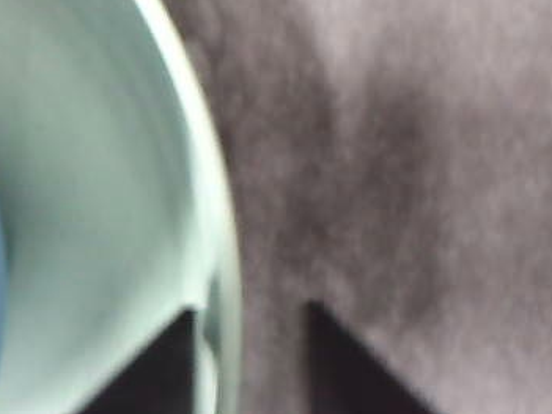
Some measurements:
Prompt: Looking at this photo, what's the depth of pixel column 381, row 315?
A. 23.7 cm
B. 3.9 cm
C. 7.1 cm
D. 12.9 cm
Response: D. 12.9 cm

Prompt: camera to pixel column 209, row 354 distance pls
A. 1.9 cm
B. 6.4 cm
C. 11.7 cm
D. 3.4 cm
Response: C. 11.7 cm

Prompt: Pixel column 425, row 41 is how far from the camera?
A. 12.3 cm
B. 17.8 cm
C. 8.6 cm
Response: A. 12.3 cm

